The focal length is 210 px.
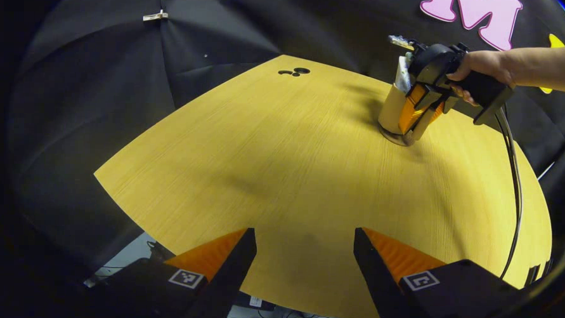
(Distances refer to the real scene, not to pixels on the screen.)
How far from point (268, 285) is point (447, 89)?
407mm

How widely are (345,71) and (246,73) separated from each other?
0.355 meters

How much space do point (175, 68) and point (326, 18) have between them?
55.4 centimetres

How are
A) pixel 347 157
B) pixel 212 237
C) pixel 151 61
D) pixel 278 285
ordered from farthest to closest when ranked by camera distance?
pixel 151 61, pixel 347 157, pixel 212 237, pixel 278 285

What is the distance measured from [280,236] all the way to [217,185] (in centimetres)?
11.5

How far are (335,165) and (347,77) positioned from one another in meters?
0.443

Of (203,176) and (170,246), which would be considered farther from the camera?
(203,176)

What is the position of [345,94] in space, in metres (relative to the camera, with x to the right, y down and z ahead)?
(0.166, -0.192, 0.493)

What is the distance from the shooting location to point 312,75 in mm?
568

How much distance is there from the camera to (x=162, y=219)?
22.1 cm

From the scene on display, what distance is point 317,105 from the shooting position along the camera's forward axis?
0.440m

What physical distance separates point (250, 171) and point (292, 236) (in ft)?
0.393

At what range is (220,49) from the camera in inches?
24.06

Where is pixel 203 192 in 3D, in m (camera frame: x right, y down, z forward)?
(-0.108, 0.053, 0.258)

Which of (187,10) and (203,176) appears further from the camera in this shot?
(187,10)

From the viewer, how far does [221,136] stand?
339mm

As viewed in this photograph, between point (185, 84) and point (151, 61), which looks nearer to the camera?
point (151, 61)

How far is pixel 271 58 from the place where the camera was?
2.208ft

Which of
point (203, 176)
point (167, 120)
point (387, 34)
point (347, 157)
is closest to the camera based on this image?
point (203, 176)

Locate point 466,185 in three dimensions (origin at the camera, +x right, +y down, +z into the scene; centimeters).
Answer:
(36.3, 7.1, 28.0)

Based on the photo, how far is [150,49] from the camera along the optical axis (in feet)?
1.579

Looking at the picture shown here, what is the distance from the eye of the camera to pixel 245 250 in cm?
12.9

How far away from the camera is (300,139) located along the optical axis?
0.347 m
